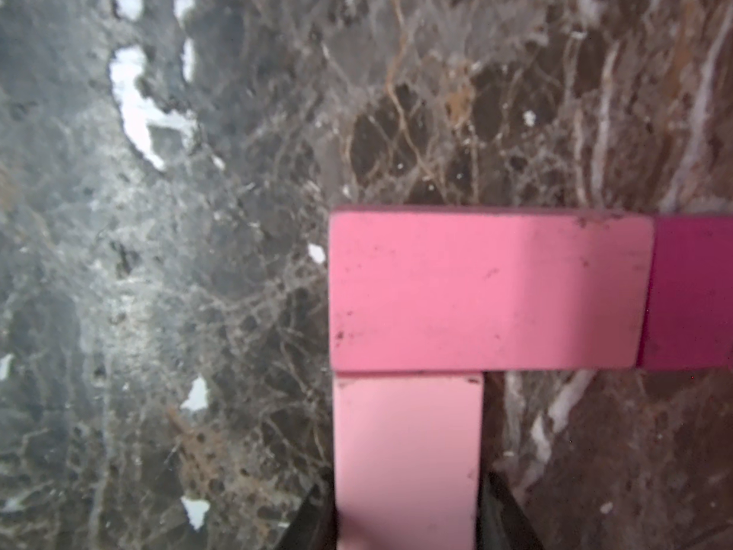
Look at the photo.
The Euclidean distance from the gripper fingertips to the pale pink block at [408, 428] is 25 mm.
